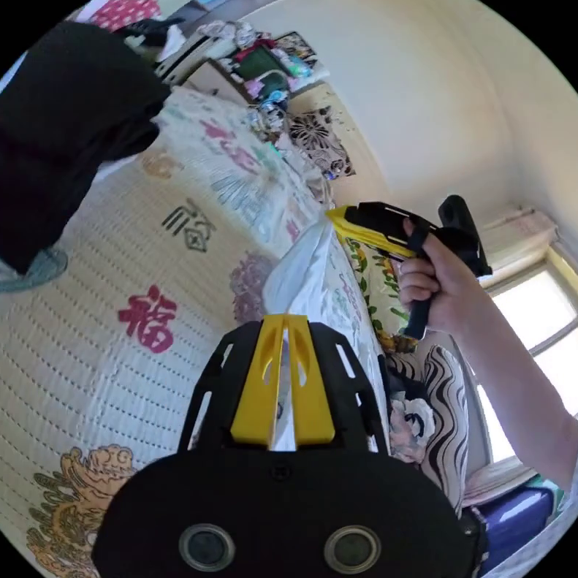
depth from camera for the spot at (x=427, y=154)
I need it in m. It's about 1.788 m away.
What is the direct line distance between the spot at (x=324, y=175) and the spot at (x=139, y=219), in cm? It's about 193.1 cm.
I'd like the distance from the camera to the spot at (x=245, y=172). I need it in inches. The camera is 20.6 in from the spot at (x=245, y=172).
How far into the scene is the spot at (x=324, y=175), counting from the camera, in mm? Estimated at 1774 mm.
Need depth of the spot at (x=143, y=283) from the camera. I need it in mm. Depth: 173 mm.
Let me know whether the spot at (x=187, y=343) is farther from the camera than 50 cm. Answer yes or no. no
